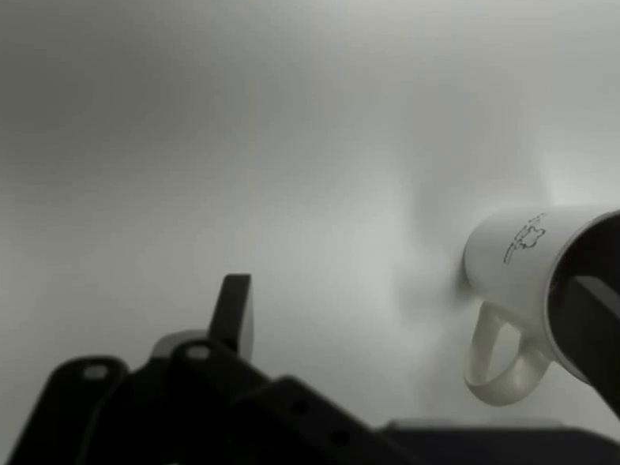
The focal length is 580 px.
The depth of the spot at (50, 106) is 353 millimeters.
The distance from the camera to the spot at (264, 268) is 374 millimeters.
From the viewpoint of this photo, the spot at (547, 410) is 399 millimeters away.
